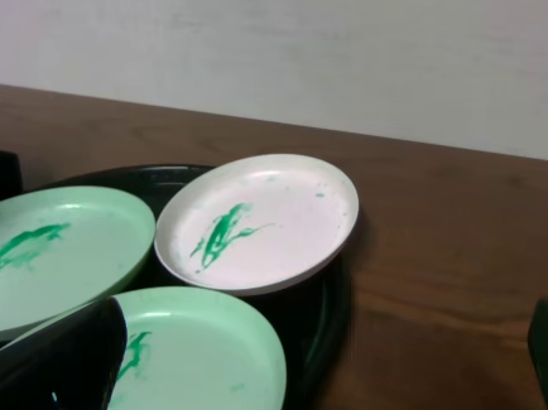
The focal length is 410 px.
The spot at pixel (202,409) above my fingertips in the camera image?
no
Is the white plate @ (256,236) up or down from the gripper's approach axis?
down
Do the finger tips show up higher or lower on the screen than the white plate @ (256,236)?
lower
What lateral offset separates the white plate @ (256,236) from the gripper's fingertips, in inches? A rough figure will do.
2 inches to the left
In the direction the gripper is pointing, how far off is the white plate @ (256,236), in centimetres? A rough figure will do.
25 centimetres
